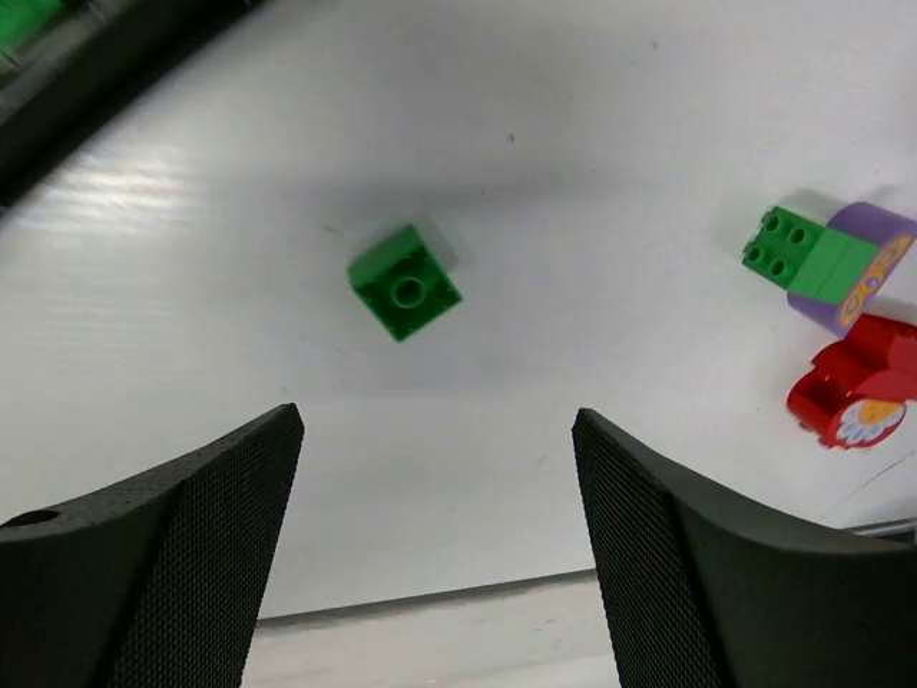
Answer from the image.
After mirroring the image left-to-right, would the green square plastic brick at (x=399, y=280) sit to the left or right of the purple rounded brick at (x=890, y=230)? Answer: right
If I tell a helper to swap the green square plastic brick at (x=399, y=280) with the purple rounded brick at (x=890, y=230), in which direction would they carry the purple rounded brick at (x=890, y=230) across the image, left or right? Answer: left
